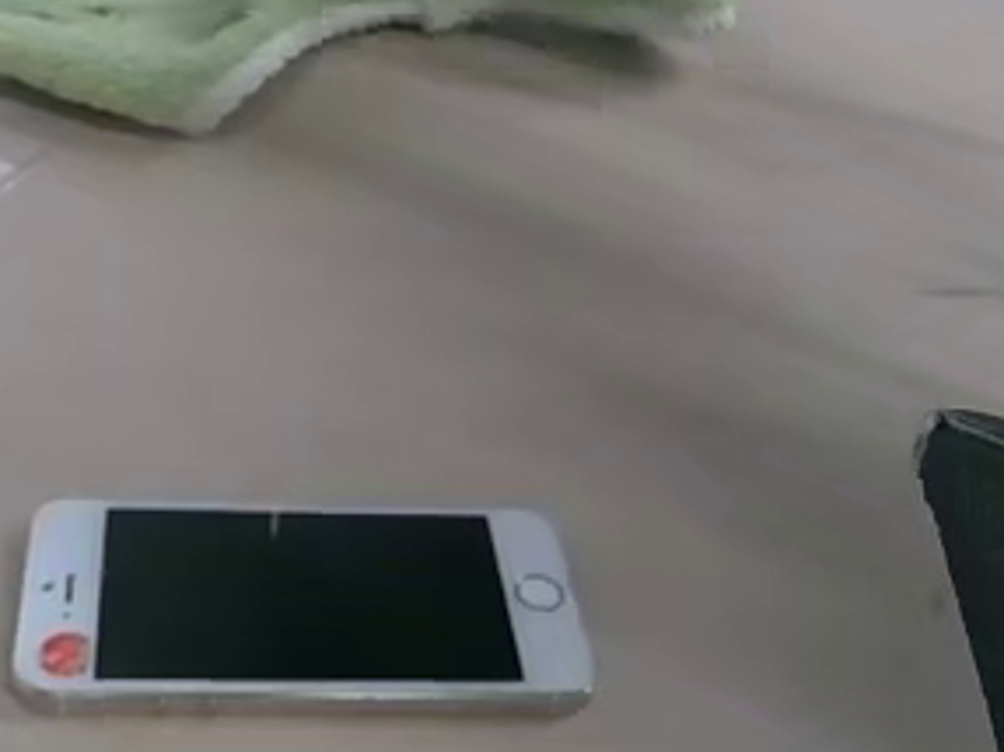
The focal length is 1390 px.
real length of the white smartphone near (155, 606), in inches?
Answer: Around 4.5 in long.
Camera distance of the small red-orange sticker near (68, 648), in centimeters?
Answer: Around 27.2 cm.
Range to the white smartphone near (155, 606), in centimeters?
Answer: Maybe 28.2 cm.
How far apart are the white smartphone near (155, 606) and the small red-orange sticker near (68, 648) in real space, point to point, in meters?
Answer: Looks like 0.020 m.
